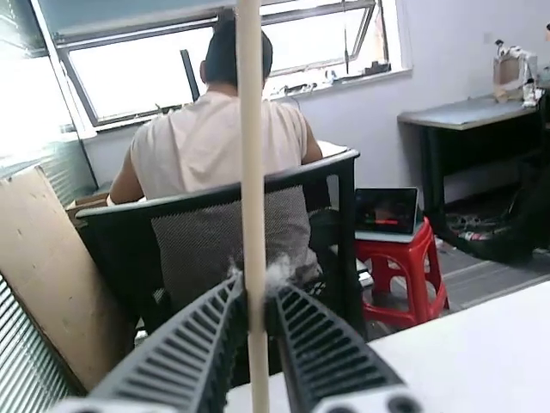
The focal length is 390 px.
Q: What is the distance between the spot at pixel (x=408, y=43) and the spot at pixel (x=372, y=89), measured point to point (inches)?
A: 12in
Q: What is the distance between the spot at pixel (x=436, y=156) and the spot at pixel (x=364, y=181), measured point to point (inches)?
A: 17in
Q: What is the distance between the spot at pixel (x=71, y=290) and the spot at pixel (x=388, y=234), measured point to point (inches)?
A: 45in
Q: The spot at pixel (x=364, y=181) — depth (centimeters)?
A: 247cm
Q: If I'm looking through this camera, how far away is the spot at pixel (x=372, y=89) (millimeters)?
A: 2286mm
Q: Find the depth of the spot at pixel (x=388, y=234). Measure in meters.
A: 1.52m
